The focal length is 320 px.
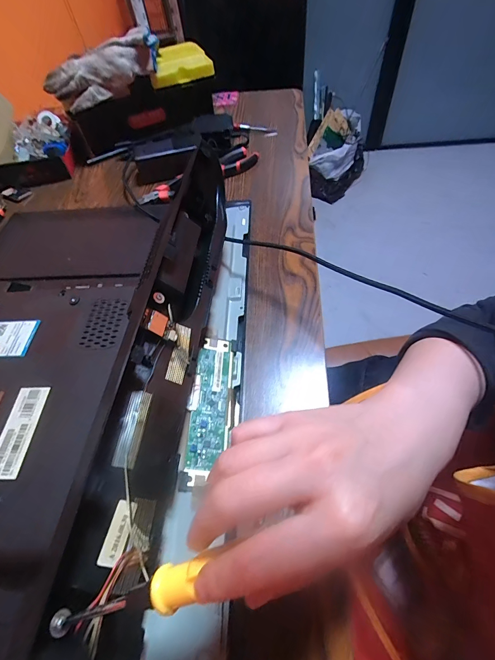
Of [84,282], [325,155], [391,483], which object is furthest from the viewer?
[325,155]

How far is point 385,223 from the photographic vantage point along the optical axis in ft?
4.789

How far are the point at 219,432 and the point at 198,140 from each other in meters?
0.542

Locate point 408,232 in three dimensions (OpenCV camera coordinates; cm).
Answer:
(73.0, -44.3, 146.1)

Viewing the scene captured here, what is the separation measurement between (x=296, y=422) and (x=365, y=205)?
5.118 ft

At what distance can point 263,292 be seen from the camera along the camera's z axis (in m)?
0.441

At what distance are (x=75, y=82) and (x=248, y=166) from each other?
1.066 ft

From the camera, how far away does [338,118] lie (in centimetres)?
151.1

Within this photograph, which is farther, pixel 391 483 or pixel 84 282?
pixel 84 282

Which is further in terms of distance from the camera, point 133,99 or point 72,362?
point 133,99

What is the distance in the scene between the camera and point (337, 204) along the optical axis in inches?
59.75

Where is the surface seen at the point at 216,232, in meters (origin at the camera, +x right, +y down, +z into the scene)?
(-0.040, -0.125, 0.412)

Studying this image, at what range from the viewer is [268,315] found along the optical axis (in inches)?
16.39

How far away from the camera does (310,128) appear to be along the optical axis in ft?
5.119

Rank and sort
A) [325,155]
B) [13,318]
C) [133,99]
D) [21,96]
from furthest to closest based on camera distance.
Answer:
[325,155], [21,96], [133,99], [13,318]

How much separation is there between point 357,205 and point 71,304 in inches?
57.30

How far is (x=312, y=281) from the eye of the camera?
44.7cm

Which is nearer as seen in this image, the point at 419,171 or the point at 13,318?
the point at 13,318

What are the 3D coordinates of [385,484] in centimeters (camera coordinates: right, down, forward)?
(5.8, 6.5, 13.5)

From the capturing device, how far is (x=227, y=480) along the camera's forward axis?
138 mm

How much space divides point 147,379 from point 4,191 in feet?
1.921

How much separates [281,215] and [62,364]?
1.283ft

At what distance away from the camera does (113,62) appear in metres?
0.554
